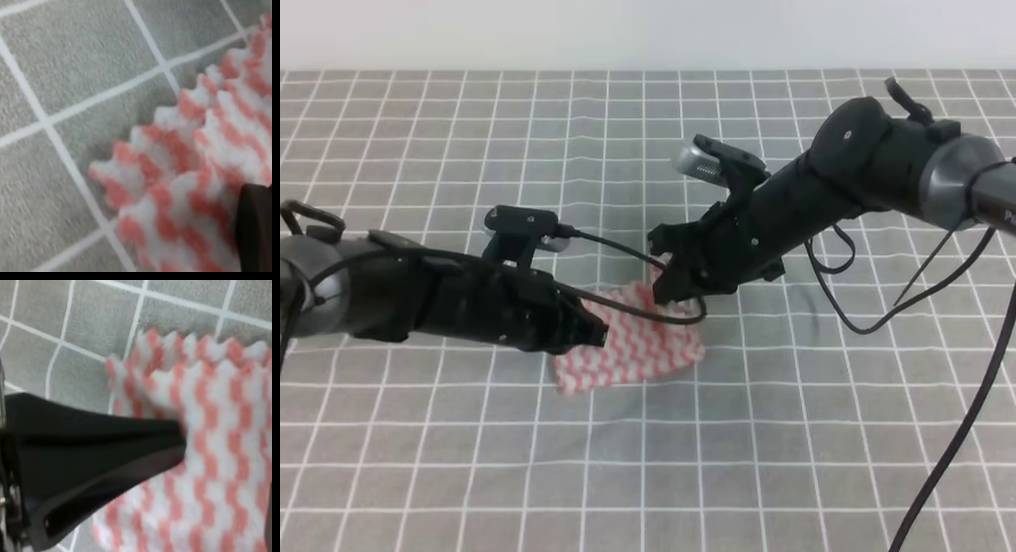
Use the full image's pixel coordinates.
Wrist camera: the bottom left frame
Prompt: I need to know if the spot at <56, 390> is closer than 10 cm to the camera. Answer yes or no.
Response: No

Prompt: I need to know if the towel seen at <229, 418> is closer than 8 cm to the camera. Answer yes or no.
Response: No

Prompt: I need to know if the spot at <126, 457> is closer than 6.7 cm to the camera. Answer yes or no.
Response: No

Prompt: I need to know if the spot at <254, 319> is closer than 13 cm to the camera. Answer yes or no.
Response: No

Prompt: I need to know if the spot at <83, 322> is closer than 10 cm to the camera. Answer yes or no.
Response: No

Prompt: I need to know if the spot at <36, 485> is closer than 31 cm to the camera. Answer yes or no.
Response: Yes

